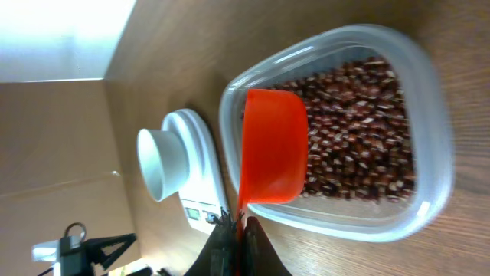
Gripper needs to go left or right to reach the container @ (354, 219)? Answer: Right
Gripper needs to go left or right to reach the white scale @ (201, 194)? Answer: Left
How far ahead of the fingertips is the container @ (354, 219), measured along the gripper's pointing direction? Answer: About 41 millimetres
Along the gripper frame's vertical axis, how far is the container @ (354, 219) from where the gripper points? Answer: Down by 33 millimetres
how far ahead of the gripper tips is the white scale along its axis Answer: About 263 millimetres
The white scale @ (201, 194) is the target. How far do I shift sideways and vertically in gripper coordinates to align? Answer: Left by 70 millimetres; down by 185 millimetres
